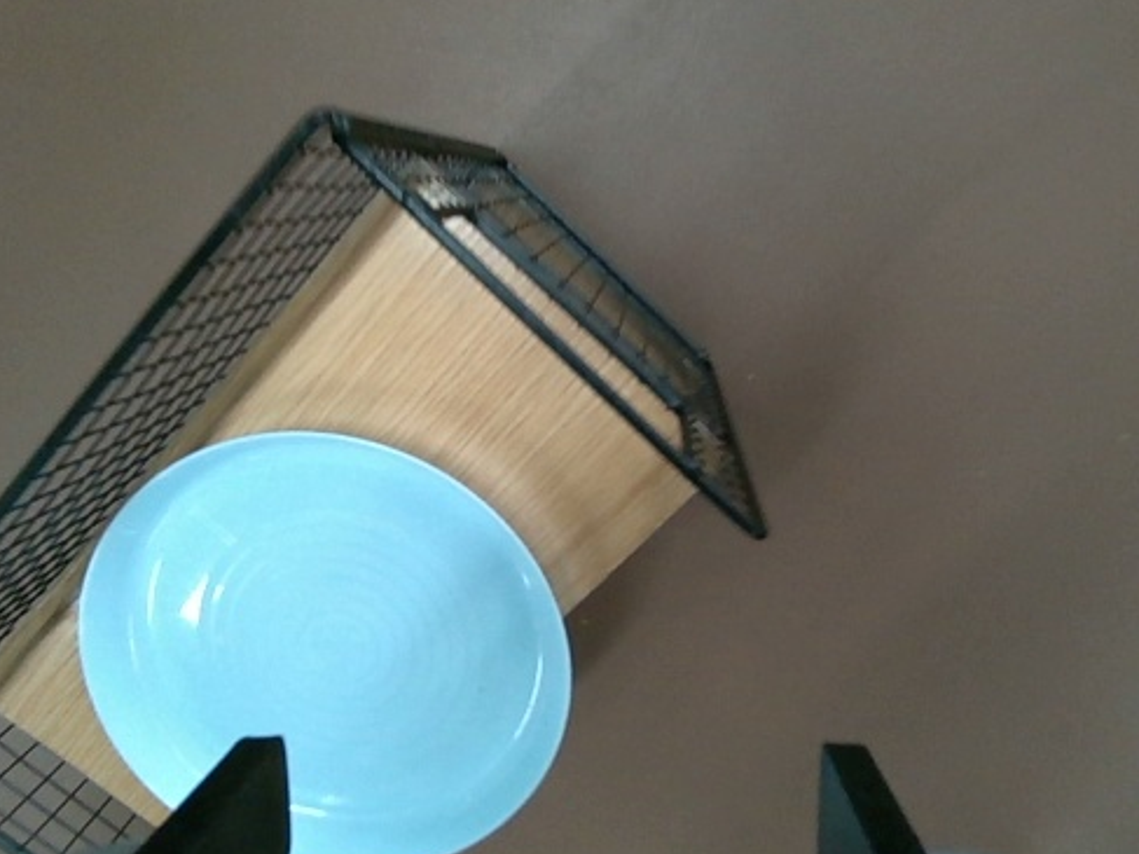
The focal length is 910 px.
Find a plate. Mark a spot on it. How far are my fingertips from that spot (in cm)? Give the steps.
Where the fingertips would meet: pixel (563, 766), depth ~ 16.4 cm
Plate: pixel (307, 586), depth ~ 33.1 cm
Ahead = object depth - fingertip depth = 33.1 - 16.4 = 16.7 cm
Right of the fingertips ~ -10.5 cm
Down from the fingertips ~ -0.5 cm
Total distance = sqrt(ahead**2 + right**2 + down**2) = sqrt(16.7**2 + (-10.5)**2 + (-0.5)**2) = 19.7 cm
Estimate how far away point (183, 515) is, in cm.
31.9
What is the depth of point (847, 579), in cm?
51.1
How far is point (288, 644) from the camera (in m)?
0.337
